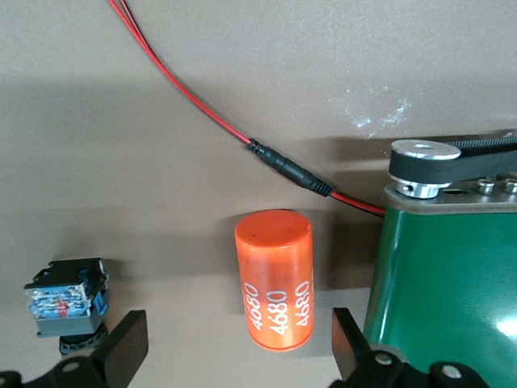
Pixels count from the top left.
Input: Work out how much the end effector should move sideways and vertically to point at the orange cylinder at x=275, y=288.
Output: right by 1.8 cm, up by 0.8 cm
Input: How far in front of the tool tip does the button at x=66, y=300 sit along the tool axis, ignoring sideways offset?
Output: 2.6 cm
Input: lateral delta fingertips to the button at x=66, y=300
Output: left by 10.9 cm
